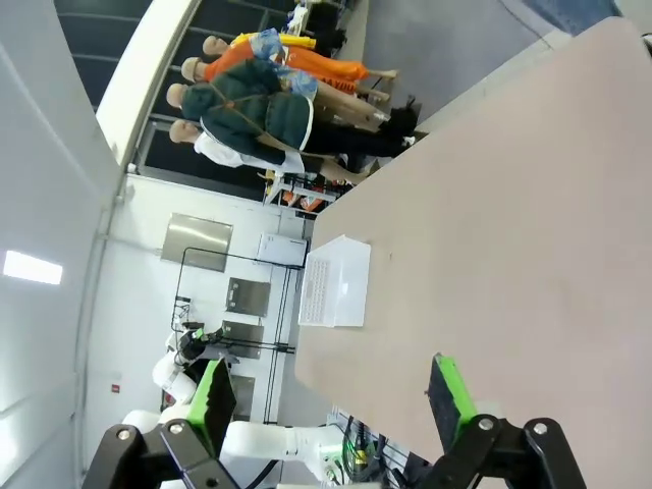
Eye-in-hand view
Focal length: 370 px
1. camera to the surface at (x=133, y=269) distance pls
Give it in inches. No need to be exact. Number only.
154
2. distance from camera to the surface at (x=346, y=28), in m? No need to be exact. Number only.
4.63
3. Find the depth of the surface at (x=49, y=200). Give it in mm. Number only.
2248
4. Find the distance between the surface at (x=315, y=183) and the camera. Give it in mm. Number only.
3309
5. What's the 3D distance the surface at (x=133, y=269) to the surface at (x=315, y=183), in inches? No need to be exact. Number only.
93
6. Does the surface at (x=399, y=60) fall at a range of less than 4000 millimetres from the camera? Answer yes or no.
yes
